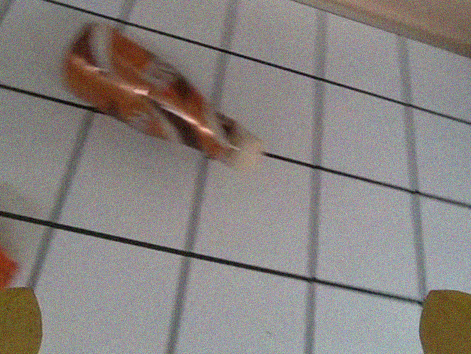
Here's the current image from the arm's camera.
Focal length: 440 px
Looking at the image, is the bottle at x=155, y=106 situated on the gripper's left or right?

Hmm, left.

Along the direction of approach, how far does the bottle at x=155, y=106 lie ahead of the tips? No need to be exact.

231 mm from the fingertips.

